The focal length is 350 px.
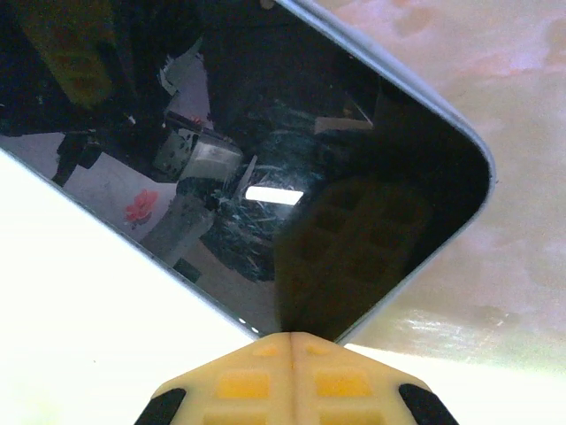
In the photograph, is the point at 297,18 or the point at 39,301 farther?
the point at 39,301

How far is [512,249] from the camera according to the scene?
76 mm

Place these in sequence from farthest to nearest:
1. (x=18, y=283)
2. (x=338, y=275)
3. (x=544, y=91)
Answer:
(x=18, y=283), (x=338, y=275), (x=544, y=91)

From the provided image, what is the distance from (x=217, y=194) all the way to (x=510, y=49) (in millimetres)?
70

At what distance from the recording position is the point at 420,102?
0.07 m

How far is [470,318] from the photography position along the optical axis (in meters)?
0.08

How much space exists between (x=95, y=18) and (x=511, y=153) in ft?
0.32

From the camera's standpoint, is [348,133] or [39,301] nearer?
[348,133]

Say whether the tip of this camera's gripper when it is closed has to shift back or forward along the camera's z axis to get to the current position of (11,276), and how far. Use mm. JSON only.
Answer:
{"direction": "forward", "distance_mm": 24}

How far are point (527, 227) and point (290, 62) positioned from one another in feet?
0.20

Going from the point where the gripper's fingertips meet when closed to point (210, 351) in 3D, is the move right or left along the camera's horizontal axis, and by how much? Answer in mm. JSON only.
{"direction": "left", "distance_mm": 25}

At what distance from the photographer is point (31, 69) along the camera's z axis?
0.09m

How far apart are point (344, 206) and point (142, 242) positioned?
58 millimetres

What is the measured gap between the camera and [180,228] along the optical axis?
93 millimetres

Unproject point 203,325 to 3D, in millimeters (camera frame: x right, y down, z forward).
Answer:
(-25, 34, 104)

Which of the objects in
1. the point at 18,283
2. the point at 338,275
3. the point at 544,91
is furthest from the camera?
the point at 18,283

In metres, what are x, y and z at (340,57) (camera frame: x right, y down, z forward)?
(0.012, -0.032, 0.071)

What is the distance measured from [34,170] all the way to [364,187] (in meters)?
0.09

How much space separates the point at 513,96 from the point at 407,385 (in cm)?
5.9

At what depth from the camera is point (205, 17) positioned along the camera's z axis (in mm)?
75

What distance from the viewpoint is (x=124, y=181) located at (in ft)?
0.30

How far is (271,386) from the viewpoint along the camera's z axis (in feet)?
0.21

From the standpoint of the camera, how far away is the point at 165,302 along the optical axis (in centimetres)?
10.5

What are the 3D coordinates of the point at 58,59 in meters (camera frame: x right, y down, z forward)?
(-0.057, -0.039, 0.086)

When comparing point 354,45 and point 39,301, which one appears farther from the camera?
point 39,301

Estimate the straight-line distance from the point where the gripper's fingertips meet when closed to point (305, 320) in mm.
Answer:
8

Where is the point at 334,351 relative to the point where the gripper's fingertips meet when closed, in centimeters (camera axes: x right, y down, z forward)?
(0.9, -0.6, -1.6)
